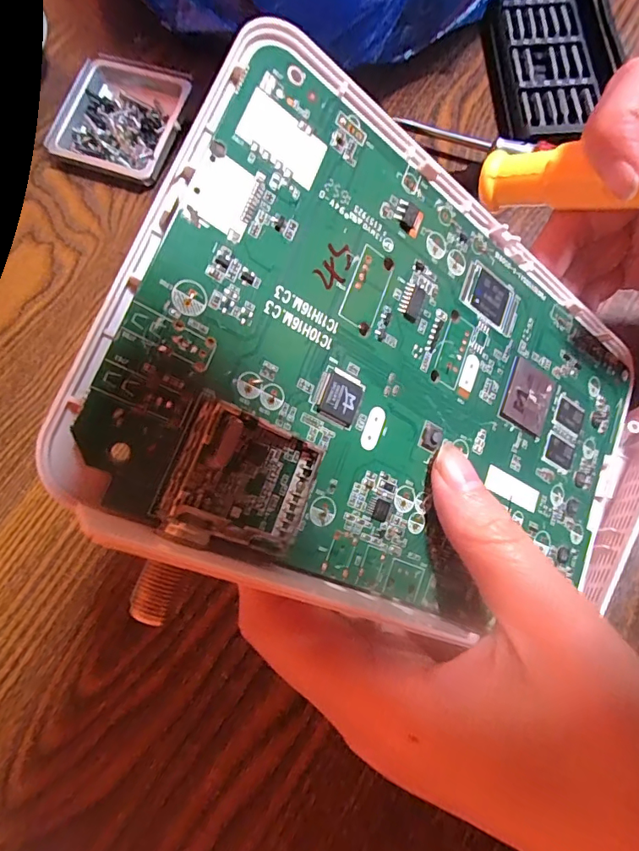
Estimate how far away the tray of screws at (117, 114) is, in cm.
27.8
